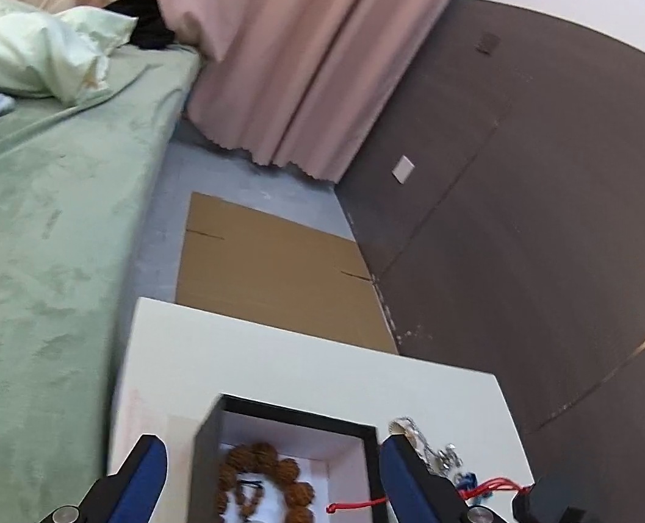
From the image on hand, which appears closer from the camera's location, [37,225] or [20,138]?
[37,225]

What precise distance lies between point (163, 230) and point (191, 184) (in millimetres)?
320

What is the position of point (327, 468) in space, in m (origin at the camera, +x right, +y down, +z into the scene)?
(0.006, 0.142, 0.232)

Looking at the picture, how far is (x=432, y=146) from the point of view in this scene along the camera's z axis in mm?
1243

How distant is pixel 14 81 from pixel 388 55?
1.311 m

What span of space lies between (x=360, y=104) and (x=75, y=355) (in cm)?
148.7

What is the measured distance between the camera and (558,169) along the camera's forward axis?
781mm

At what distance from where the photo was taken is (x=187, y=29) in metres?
1.039

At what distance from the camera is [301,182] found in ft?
5.624

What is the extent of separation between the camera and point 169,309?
0.273 metres

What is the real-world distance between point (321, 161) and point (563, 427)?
1369mm

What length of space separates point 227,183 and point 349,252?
533 mm

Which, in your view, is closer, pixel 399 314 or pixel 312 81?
pixel 399 314

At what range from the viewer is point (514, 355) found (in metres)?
0.768

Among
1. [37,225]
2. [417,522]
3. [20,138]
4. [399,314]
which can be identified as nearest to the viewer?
[417,522]

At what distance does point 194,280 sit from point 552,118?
1.047 meters

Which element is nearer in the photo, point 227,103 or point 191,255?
point 191,255

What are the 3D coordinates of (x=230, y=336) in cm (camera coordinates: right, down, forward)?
(-7.2, 5.9, 28.5)

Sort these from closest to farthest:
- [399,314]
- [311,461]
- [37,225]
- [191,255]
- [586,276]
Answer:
[311,461] < [37,225] < [586,276] < [191,255] < [399,314]

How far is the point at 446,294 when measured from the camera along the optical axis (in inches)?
40.14

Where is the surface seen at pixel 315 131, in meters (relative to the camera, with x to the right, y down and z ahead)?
(-0.015, -0.556, 1.540)

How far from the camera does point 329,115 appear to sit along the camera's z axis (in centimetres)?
149.4

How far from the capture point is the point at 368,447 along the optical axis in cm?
20.8
